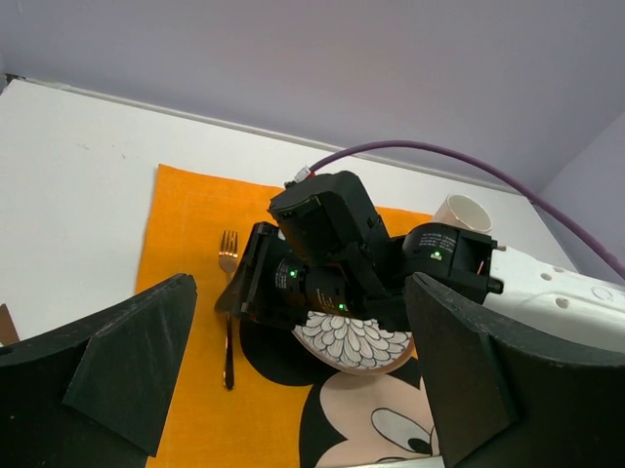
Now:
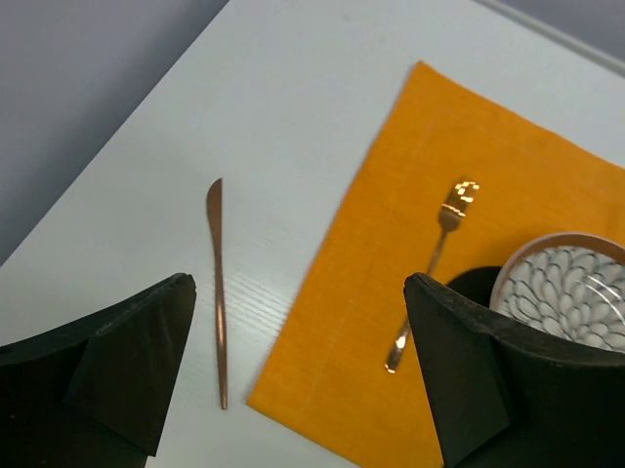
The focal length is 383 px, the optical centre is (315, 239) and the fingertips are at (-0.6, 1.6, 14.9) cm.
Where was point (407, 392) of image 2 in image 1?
[249, 398]
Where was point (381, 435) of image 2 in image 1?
[243, 441]
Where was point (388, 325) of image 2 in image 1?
[214, 356]
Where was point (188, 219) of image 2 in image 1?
out of view
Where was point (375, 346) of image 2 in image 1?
[210, 377]
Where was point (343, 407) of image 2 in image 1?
[202, 436]
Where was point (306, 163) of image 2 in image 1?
[91, 262]
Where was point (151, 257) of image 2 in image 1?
out of view
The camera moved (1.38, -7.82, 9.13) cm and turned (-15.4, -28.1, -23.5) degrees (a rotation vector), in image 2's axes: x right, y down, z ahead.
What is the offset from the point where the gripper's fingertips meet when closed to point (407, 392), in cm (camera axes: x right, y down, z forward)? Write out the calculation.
Same point in image 1: (249, 398)
Lens distortion: small
With the camera's turn undone = (249, 398) rotated by (15.4, 28.1, 23.5) degrees = (400, 290)
Shift in y = 290 - 392 = -102 px
Pixels from centre = 290 - 239 = 51 px
Depth = (focal length * move down - pixels from centre * move ahead) / shift = (383 * (-7.82) - 51 * 9.13) / (-102) = (-2995.06 - 465.63) / (-102) = -3460.69 / (-102) = 33.9 cm
Right of the camera: about 8.3 cm
Down from the camera: about 13.7 cm
Offset = (right, down, depth) - fingertips = (8.3, 13.7, 33.9) - (-0.6, 1.6, 14.9) = (8.9, 12.1, 19.0) cm
Would the fingertips close on that exact spot? no
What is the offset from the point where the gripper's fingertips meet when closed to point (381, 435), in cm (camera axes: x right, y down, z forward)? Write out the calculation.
Same point in image 1: (243, 441)
Lens distortion: small
With the camera's turn undone = (243, 441) rotated by (15.4, 28.1, 23.5) degrees = (380, 319)
Shift in y = 319 - 435 = -116 px
Pixels from centre = 319 - 239 = 80 px
Depth = (focal length * move down - pixels from centre * move ahead) / shift = (383 * (-7.82) - 80 * 9.13) / (-116) = (-2995.06 - 730.4) / (-116) = -3725.46 / (-116) = 32.1 cm
Right of the camera = (x - centre x) * depth / focal length = (381 - 315) * 32.1 / 383 = 5.5 cm
Down from the camera = (y - centre y) * depth / focal length = (435 - 239) * 32.1 / 383 = 16.4 cm
Offset = (right, down, depth) - fingertips = (5.5, 16.4, 32.1) - (-0.6, 1.6, 14.9) = (6.1, 14.8, 17.2) cm
Would the fingertips close on that exact spot? no
